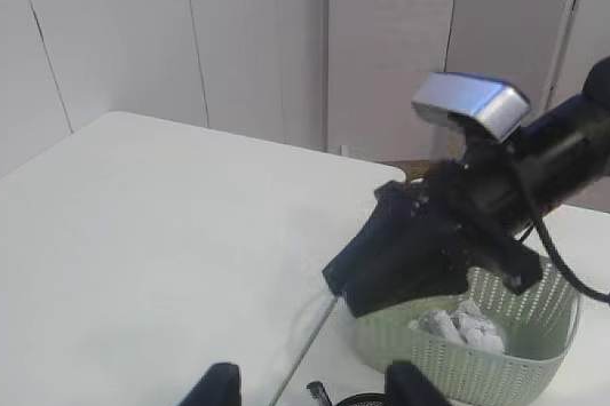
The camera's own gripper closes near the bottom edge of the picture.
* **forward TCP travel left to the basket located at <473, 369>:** 33.5 cm.
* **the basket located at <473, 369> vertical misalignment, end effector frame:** 20.6 cm down.
